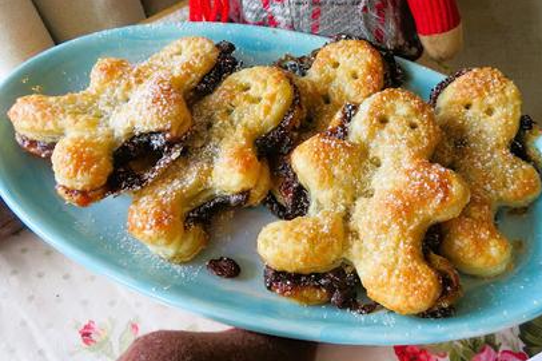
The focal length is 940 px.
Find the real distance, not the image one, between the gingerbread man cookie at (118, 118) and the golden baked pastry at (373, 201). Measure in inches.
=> Approximately 4.8 in.
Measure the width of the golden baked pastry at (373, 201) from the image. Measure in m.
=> Approximately 0.086 m.
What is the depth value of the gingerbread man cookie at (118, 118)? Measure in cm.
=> Approximately 42.1 cm.
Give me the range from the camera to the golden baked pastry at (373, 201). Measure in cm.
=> Approximately 39.0 cm.
